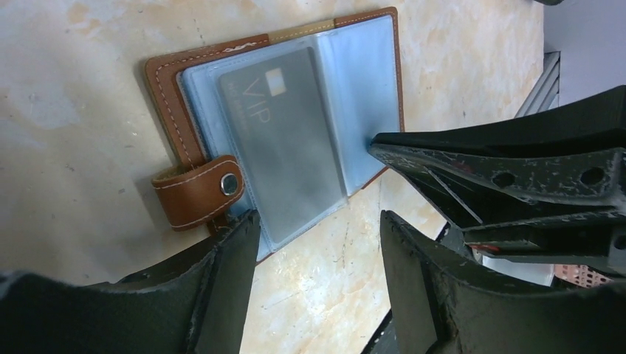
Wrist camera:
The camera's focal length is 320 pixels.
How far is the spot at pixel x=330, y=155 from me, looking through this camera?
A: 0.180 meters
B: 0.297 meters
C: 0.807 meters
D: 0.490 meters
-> A
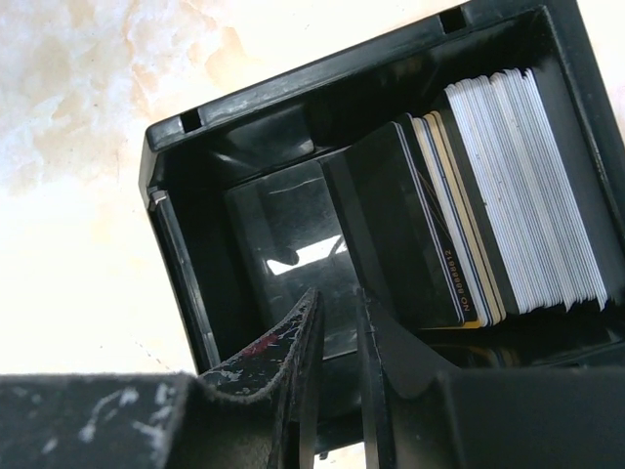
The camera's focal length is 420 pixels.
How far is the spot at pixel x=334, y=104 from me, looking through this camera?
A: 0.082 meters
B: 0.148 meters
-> B
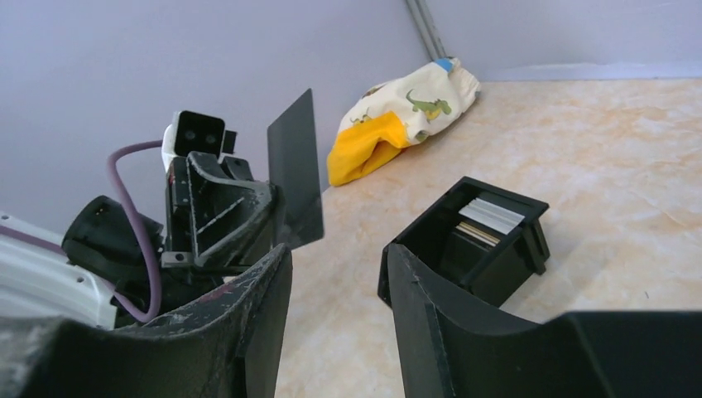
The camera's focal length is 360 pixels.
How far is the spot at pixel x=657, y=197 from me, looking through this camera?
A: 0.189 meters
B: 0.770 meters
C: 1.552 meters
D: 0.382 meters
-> D
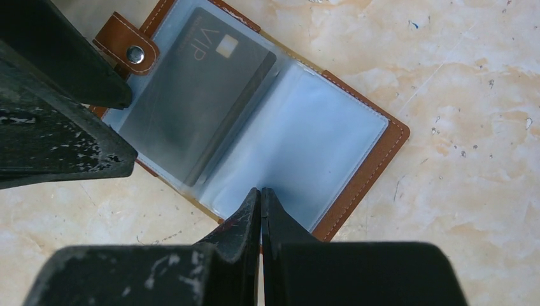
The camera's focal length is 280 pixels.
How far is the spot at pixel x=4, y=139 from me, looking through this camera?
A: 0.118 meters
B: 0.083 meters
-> B
